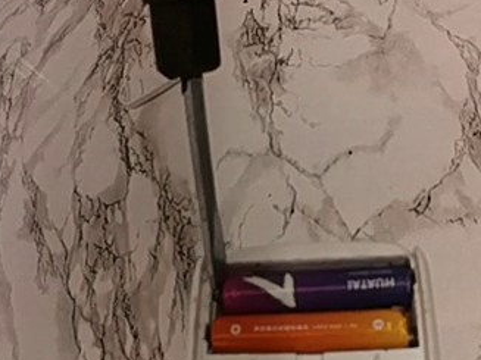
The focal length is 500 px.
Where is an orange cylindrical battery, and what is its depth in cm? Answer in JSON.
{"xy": [311, 332], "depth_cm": 10.1}
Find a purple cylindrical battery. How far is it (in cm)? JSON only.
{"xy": [362, 288], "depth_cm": 10.7}
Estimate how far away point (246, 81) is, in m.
0.312
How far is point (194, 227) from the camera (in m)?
0.284
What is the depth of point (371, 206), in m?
0.250
